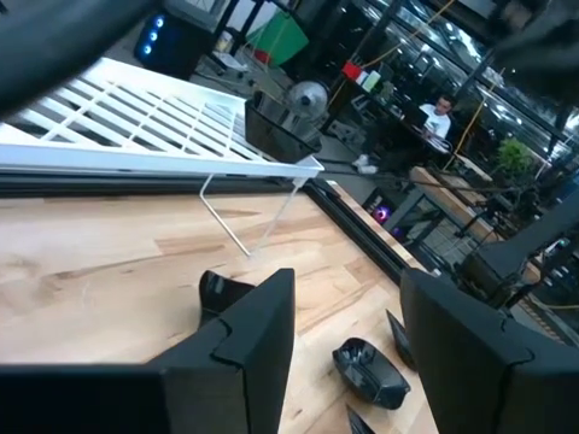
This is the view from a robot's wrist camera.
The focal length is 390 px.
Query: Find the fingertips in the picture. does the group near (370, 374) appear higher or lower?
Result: In the picture, the group near (370, 374) appears lower than the fingertips.
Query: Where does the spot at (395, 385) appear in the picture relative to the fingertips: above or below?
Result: In the picture, the spot at (395, 385) is below the fingertips.
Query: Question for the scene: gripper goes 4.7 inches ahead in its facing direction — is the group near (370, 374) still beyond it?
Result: yep
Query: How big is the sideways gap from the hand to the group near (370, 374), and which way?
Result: Looks like 5.2 centimeters to the right.
